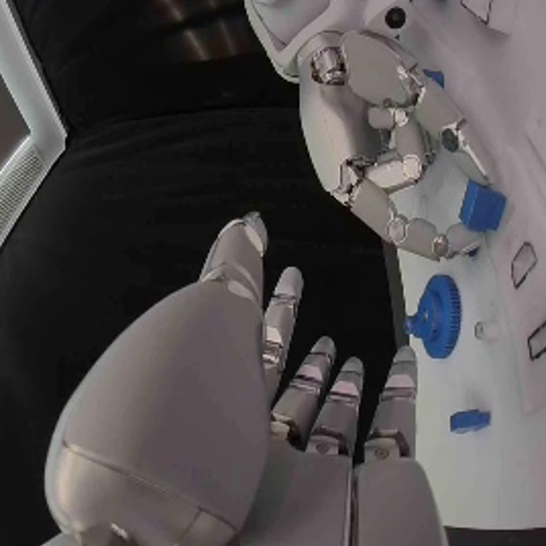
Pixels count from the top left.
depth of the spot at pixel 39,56 Looks like 91.2 cm.
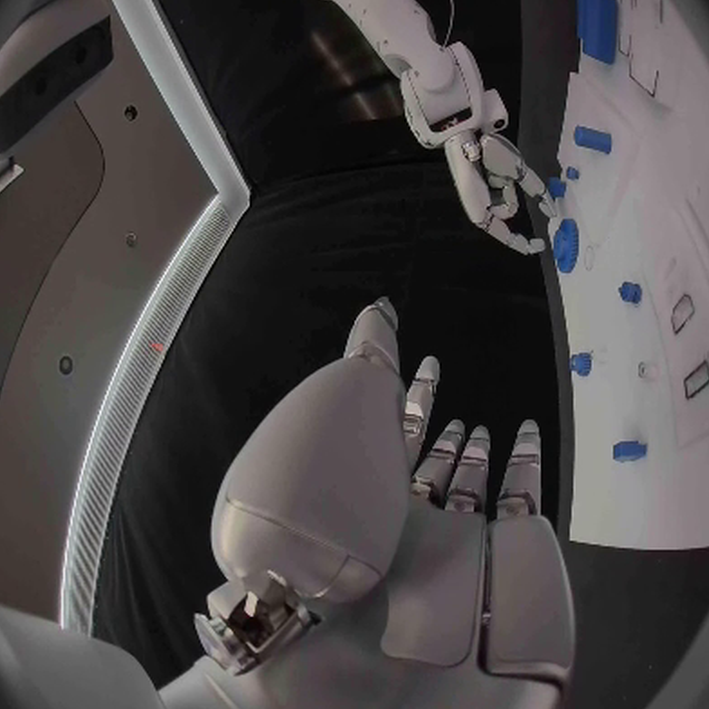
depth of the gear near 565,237 Looks like 21.8 cm.
